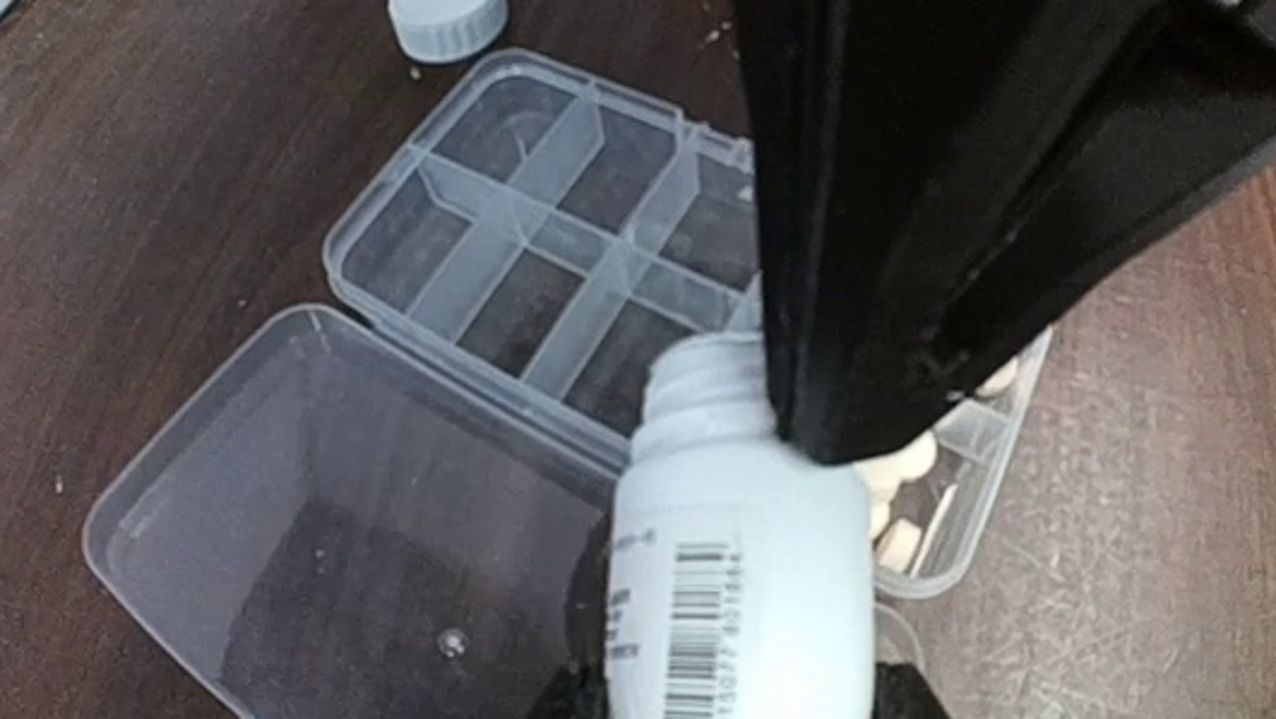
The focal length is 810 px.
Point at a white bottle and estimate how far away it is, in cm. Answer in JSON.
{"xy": [741, 551], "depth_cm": 8.2}
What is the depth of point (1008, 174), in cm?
5.3
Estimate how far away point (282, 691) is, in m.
0.116
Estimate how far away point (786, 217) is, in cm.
7.1
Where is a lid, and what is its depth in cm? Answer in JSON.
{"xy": [448, 8], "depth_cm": 18.3}
